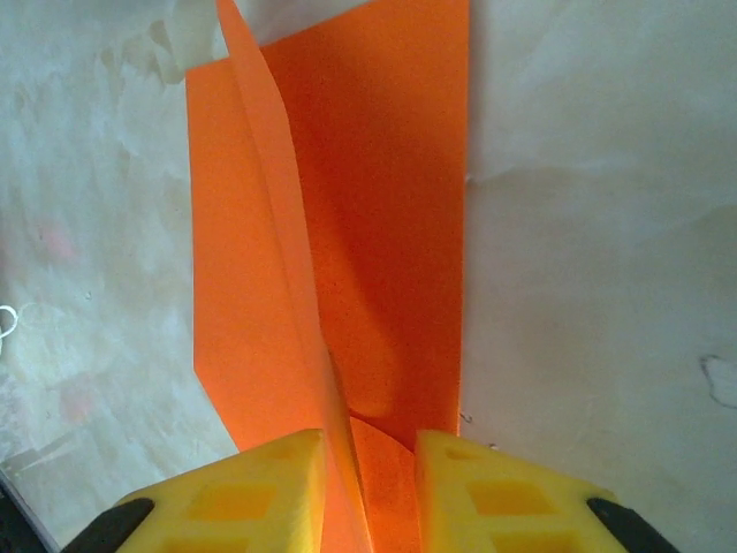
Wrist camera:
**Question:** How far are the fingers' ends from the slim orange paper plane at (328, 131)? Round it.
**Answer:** 7 cm

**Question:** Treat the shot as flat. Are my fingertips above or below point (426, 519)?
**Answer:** above

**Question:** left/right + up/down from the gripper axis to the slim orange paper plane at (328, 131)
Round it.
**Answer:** 1 cm left and 6 cm up

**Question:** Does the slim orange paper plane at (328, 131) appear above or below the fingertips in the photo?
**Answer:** above

